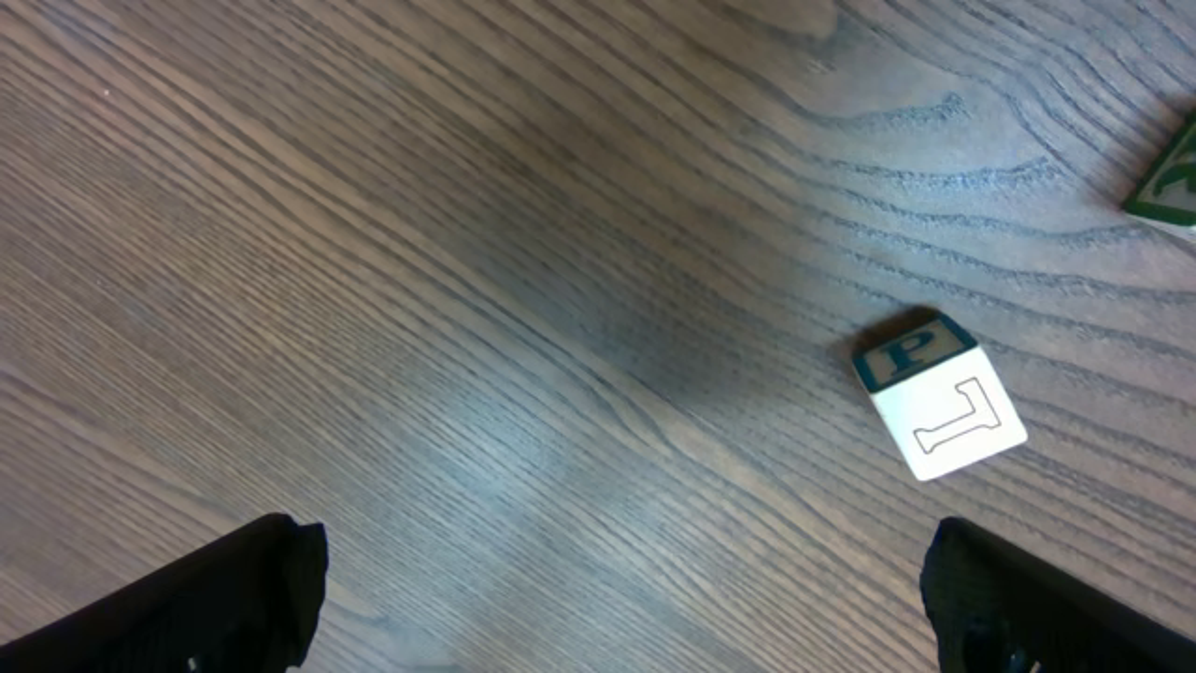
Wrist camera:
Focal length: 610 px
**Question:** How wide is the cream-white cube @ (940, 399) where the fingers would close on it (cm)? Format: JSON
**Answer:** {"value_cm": 2.9}

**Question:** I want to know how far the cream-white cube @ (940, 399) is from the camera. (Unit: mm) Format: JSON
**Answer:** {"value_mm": 157}

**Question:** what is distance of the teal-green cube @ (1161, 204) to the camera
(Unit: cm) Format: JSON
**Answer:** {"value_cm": 14.6}

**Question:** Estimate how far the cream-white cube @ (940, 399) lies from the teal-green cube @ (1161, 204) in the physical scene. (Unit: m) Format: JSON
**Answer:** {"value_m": 0.068}

